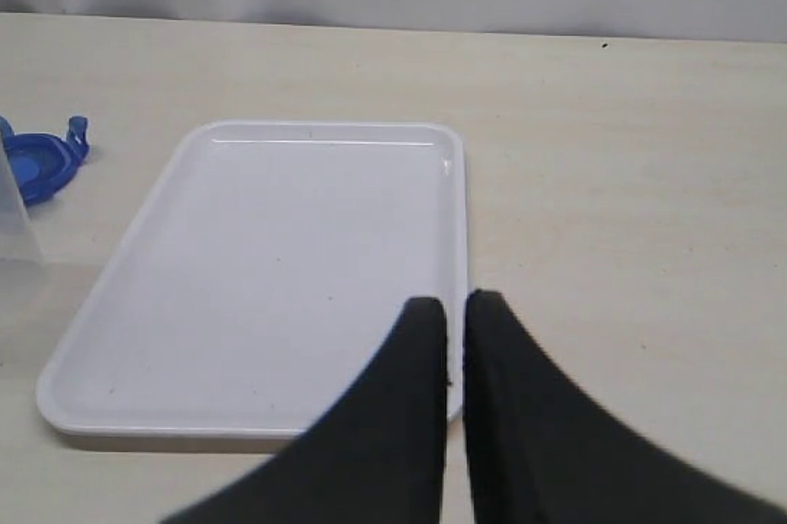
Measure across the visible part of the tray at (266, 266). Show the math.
Physical size ≈ 20.0 cm
Opposite edges: (100, 277), (467, 283)
Size in pixels = √((467 − 100)² + (283 − 277)²) = 367 px
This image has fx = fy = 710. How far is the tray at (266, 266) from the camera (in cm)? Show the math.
Distance = focal length × physical size / size in pixels = 710 × 20.0 / 367 = 38.7 cm
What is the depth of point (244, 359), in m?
0.358
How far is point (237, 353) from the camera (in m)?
0.361
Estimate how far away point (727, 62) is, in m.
0.647
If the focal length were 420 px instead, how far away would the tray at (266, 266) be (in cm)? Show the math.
Distance = focal length × physical size / size in pixels = 420 × 20.0 / 367 = 22.9 cm
